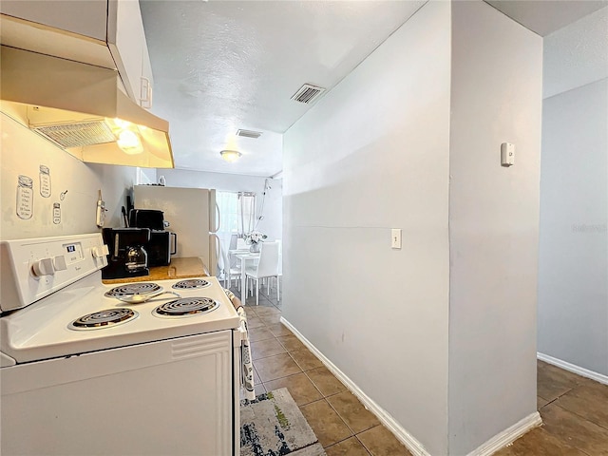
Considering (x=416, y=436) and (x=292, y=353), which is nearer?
(x=416, y=436)

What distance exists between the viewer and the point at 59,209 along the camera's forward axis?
106cm

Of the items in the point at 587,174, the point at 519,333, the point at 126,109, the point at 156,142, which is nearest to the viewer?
the point at 126,109

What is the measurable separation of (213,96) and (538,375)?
3.68 meters

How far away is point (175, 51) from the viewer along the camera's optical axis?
1.78m

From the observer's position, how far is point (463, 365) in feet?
4.40

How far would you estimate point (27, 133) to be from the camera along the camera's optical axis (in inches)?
34.0

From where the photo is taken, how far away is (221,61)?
1.90 m

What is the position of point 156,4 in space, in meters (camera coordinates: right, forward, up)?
(-0.76, 1.38, 1.16)

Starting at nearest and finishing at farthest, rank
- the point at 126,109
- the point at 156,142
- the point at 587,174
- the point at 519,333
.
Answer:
the point at 126,109 < the point at 156,142 < the point at 519,333 < the point at 587,174

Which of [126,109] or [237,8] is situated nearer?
[126,109]

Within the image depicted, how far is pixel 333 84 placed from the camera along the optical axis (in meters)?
2.20

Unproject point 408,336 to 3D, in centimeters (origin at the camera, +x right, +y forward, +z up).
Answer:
(60, 152, -62)

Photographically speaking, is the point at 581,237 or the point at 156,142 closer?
the point at 156,142

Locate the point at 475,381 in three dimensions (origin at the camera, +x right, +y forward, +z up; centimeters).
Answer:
(89, 138, -80)

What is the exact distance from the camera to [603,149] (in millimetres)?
2109

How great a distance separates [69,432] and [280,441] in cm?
118

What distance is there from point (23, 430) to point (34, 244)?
48 centimetres

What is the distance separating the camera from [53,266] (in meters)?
0.87

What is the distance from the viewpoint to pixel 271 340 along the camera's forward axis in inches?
113

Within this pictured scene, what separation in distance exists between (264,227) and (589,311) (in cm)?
555

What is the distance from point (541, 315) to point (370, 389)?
1882 millimetres

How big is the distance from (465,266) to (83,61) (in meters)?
1.71
